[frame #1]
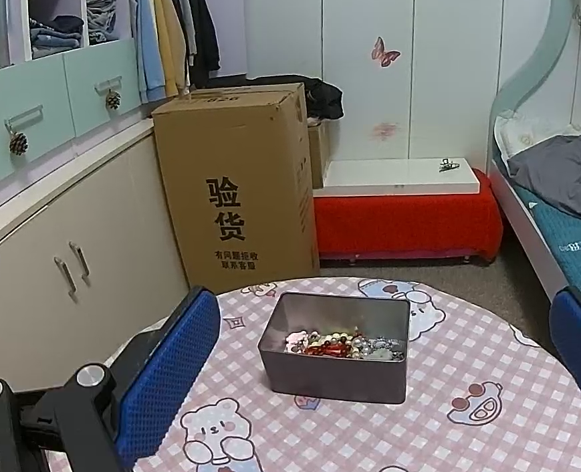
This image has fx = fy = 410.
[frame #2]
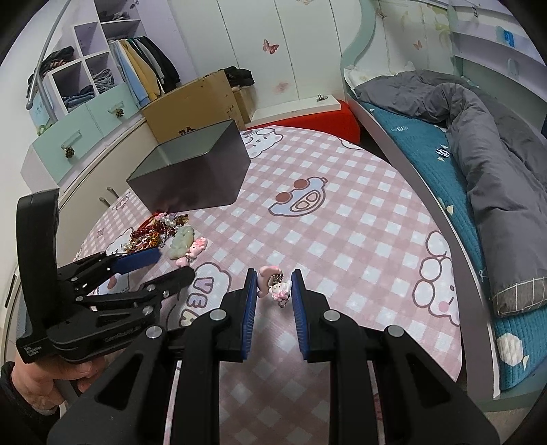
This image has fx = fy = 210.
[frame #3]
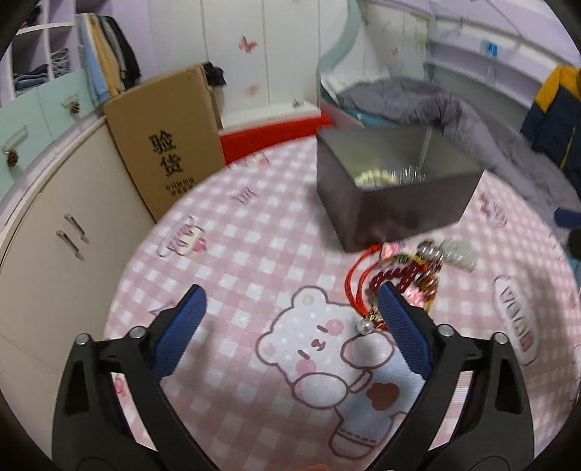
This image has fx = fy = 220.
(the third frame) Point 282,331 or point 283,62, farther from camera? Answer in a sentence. Point 283,62 is the farther one.
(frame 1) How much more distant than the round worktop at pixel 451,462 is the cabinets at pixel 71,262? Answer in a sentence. Depth difference is 60.0 cm.
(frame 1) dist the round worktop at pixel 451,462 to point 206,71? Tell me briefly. Roughly 162.5 cm.
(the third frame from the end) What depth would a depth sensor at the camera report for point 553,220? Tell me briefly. About 111.9 cm from the camera.
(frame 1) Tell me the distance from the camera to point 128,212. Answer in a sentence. Point 128,212 sits about 115.6 cm away.
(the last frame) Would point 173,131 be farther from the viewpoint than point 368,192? Yep
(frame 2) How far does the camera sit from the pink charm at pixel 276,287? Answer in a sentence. That's 12.1 cm.
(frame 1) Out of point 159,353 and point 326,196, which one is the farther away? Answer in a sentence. Point 326,196 is more distant.
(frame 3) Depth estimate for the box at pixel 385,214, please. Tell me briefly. 15.1 cm.
